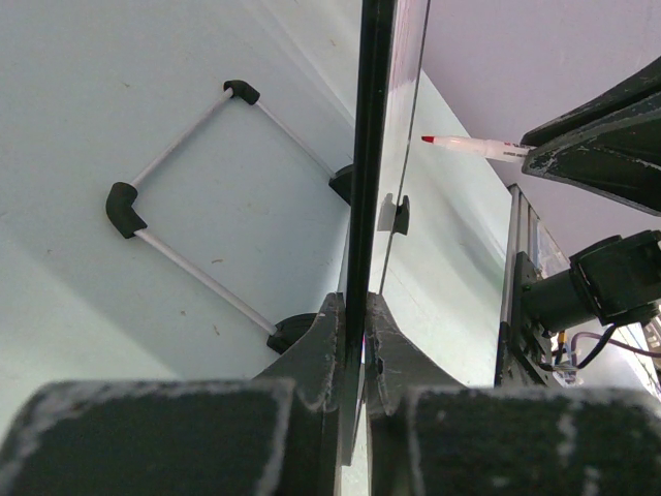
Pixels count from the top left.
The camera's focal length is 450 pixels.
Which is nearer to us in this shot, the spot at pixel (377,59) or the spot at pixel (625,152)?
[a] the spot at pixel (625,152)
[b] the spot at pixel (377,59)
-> b
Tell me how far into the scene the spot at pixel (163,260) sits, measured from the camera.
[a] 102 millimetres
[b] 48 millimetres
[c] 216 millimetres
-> c
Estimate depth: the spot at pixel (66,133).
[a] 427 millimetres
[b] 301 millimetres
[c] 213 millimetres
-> c
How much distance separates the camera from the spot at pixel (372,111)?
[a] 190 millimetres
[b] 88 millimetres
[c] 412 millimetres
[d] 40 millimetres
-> b
